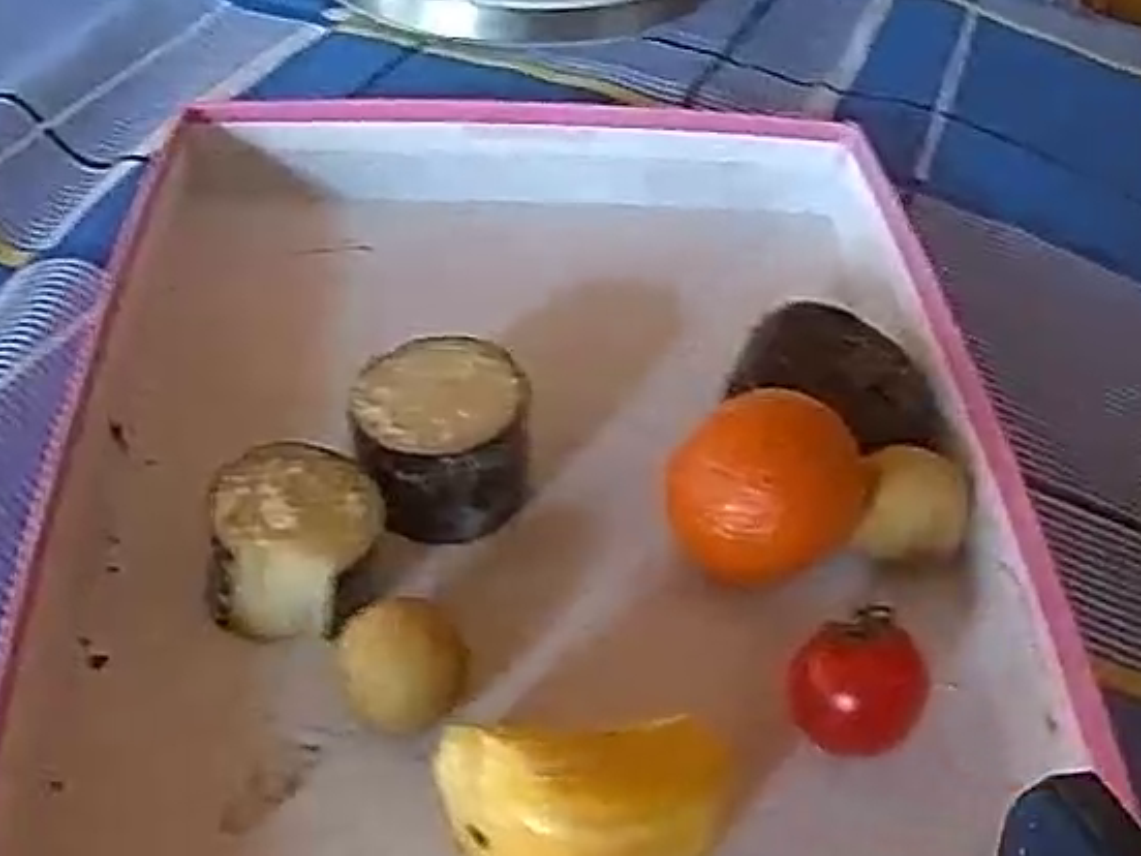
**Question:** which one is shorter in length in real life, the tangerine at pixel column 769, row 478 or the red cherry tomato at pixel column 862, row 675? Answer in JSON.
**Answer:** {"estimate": "red cherry tomato"}

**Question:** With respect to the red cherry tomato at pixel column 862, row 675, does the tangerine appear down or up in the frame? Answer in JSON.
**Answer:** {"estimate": "up"}

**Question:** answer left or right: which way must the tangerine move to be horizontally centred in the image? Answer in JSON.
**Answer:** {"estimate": "left"}

